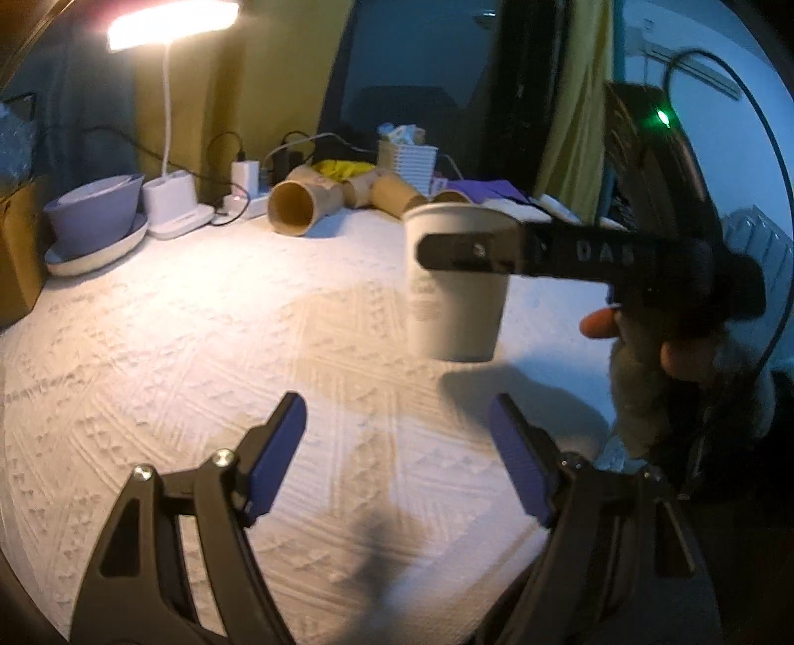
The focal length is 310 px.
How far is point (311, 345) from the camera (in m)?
0.213
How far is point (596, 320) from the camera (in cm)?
13.5
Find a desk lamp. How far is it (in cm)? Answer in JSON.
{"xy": [174, 214], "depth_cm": 34.4}
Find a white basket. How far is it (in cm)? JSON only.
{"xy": [412, 162], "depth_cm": 55.7}
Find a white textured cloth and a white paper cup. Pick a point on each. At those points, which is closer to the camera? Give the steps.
White textured cloth: pixel (395, 532), depth ≈ 11.7 cm
White paper cup: pixel (456, 310), depth ≈ 14.6 cm
Comparison: 11.7 < 14.6
Closer to the camera: white textured cloth
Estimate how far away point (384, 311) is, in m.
0.262
